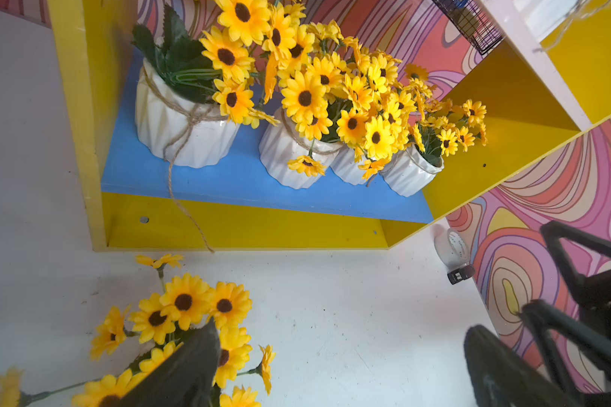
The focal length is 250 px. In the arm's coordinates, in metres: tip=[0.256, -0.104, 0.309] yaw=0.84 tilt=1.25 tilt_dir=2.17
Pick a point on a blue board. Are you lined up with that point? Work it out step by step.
Blue board: pixel (237, 181)
Spot straight below the gripper: (225, 380)
Offset right in the picture: about -0.034 m, after correcting for the viewing angle (in raw pixels, the point is right of the landing spot)
Offset up in the picture: about 0.175 m
Picture right, in the arm's axes = (cos(yaw), sin(yaw)) = (cos(0.84), sin(0.84)) = (0.667, 0.745)
Picture up, in the arm's axes = (-sin(yaw), cos(yaw)) = (-0.745, 0.667)
Move = offset right * picture right + offset up * picture up = -0.034 * (0.667, 0.745) + 0.175 * (-0.745, 0.667) = (-0.153, 0.091) m
Goal = tip + move = (0.256, -0.104) + (-0.153, 0.091) = (0.103, -0.013) m
Length of the move = sqrt((-0.153)^2 + 0.091^2) = 0.178 m
Lined up (within 0.02 m)? 0.178 >= 0.02, so no
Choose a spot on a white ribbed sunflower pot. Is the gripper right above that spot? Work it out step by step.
White ribbed sunflower pot: pixel (160, 121)
Spot straight below the gripper: (225, 380)
Offset right in the picture: about -0.114 m
Offset up in the picture: about 0.163 m
Picture right, in the arm's axes = (cos(yaw), sin(yaw)) = (cos(0.84), sin(0.84)) = (0.667, 0.745)
Picture up, in the arm's axes = (-sin(yaw), cos(yaw)) = (-0.745, 0.667)
Move = offset right * picture right + offset up * picture up = -0.114 * (0.667, 0.745) + 0.163 * (-0.745, 0.667) = (-0.197, 0.024) m
Goal = tip + move = (0.256, -0.104) + (-0.197, 0.024) = (0.059, -0.080) m
Length of the move = sqrt((-0.197)^2 + 0.024^2) = 0.198 m
Lined up (within 0.02 m)? 0.198 >= 0.02, so no
